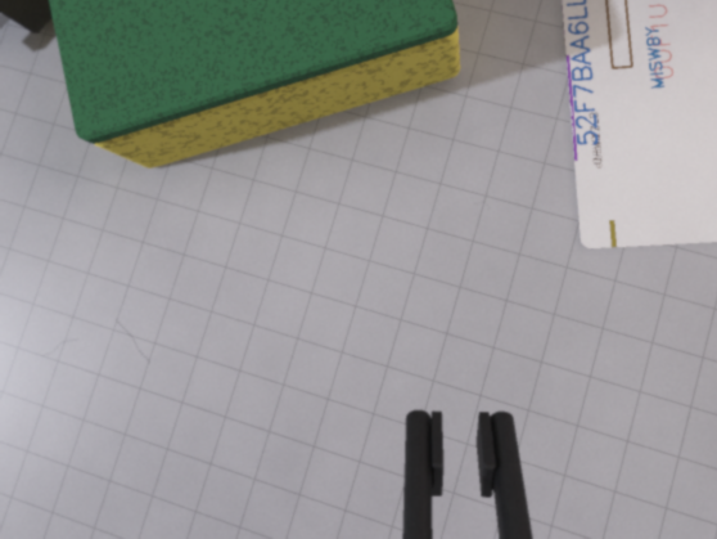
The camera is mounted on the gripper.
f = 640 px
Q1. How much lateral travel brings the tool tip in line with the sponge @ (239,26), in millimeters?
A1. From here, 60 mm to the left.

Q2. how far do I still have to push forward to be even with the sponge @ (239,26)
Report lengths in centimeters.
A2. Approximately 8.8 cm.

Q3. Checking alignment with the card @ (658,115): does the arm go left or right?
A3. Right!

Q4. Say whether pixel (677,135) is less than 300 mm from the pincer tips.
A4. yes

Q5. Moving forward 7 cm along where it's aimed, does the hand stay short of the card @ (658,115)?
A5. yes

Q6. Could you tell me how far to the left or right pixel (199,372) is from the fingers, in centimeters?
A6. Probably 8.0 cm to the left.

